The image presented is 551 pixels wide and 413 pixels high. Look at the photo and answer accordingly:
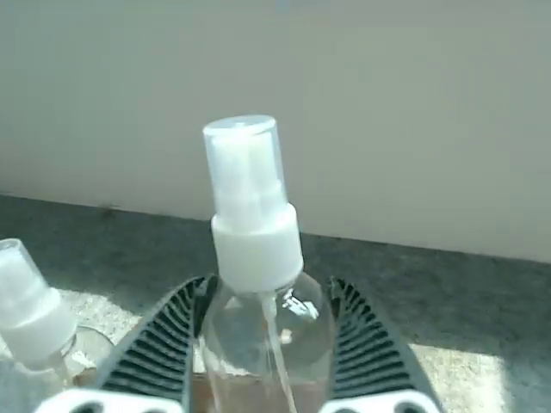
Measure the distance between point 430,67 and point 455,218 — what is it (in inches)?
5.14

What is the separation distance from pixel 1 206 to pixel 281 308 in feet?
1.332

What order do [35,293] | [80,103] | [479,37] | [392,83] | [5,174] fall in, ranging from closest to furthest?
[35,293], [479,37], [392,83], [80,103], [5,174]

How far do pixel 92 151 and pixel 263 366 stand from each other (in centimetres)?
31.7

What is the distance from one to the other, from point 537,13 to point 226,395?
10.41 inches

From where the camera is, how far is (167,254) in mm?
340

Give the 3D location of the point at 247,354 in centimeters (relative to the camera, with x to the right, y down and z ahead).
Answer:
(-1.0, 4.0, 10.6)

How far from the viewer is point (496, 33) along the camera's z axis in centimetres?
23.9

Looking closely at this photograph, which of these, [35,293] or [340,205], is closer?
[35,293]

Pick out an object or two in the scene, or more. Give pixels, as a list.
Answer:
- clear plastic bottle (258, 357)

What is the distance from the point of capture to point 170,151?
0.340m

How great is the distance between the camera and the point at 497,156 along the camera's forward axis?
0.286m

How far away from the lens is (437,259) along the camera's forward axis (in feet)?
1.103

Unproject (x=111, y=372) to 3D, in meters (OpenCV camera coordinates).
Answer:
(-0.035, 0.033, 0.079)

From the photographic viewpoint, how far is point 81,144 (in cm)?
35.4

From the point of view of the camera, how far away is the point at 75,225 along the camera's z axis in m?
0.369

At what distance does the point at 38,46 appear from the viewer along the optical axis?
303 mm

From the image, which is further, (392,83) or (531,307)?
(531,307)
